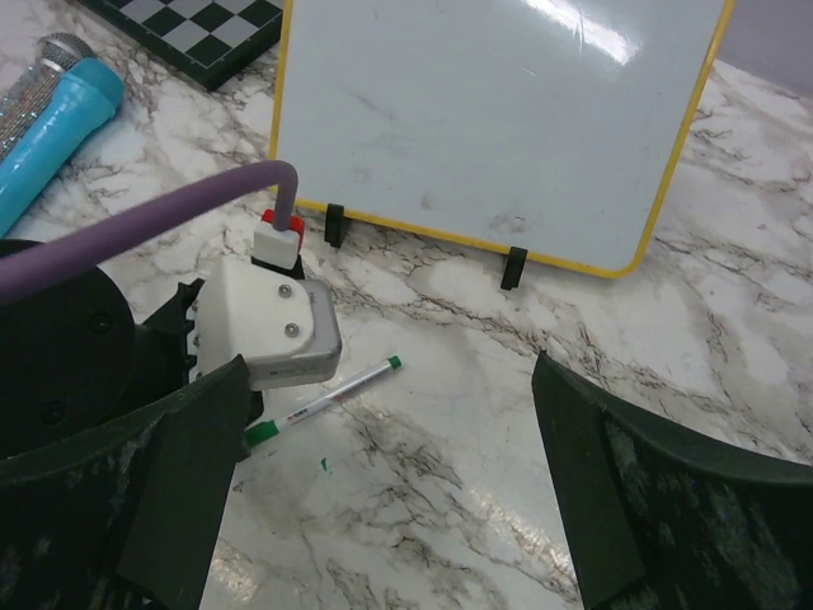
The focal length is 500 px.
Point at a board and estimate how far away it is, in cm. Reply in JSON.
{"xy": [496, 126], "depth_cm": 36.1}
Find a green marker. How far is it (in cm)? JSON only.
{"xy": [263, 431], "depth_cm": 35.2}
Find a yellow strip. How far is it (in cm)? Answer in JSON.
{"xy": [489, 244], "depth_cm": 38.7}
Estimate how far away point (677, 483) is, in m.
0.07
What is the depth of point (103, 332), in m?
0.14
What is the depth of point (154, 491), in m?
0.09
